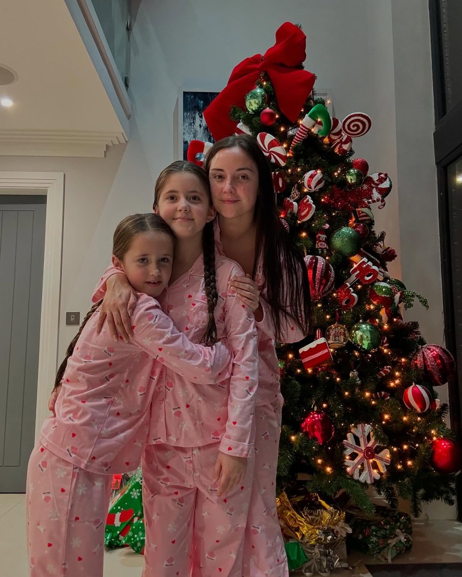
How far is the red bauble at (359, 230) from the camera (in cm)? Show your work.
Endpoints: (354, 223), (366, 236)
Real size ≈ 8.1 cm
Size in the image = √((366 - 354)² + (236 - 223)²) = 18 px
Focal length ≈ 440 px
Depth = focal length × real size / size in the image = 440 × 8.1 / 18 = 198.0 cm
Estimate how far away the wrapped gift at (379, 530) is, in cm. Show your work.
Endpoints: (347, 538), (412, 538)
Real size ≈ 29.3 cm
Size in the image = 412 - 347 = 65 px
Depth = focal length × real size / size in the image = 440 × 29.3 / 65 = 198.3 cm
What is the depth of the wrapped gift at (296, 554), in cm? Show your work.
Endpoints: (290, 540), (295, 570)
Real size ≈ 12.4 cm
Size in the image = √((295 - 290)² + (570 - 540)²) = 30 px
Depth = focal length × real size / size in the image = 440 × 12.4 / 30 = 181.9 cm
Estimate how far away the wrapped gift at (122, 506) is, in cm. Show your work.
Endpoints: (138, 468), (138, 554)
Real size ≈ 40.4 cm
Size in the image = 554 - 468 = 86 px
Depth = focal length × real size / size in the image = 440 × 40.4 / 86 = 206.7 cm
